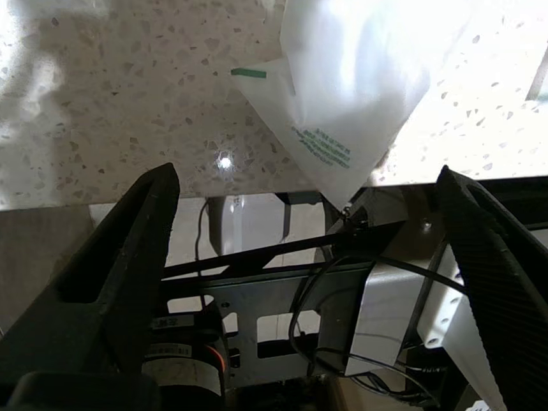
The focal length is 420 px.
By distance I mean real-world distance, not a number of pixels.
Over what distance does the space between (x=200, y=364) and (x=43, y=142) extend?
209 millimetres

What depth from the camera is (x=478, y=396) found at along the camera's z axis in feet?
1.289

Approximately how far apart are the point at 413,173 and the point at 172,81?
0.345ft

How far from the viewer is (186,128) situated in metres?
0.147

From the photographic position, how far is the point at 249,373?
1.247ft

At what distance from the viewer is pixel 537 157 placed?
183 millimetres

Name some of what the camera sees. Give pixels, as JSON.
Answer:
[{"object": "packet", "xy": [351, 76]}]

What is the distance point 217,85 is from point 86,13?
4.3 centimetres

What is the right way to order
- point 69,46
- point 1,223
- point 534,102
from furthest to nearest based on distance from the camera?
point 1,223, point 534,102, point 69,46

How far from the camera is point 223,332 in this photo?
32.9 centimetres

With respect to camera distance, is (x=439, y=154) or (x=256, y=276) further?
(x=256, y=276)

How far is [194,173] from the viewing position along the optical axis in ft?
0.520

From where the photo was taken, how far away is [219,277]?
307 mm

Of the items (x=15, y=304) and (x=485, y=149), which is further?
(x=15, y=304)

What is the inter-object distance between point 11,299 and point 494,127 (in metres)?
0.771

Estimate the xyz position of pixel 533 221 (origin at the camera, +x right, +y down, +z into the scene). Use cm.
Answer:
(22.6, 1.4, 36.2)

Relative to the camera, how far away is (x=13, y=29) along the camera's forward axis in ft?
0.390

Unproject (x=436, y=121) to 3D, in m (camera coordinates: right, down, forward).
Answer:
(0.063, -0.033, 0.163)
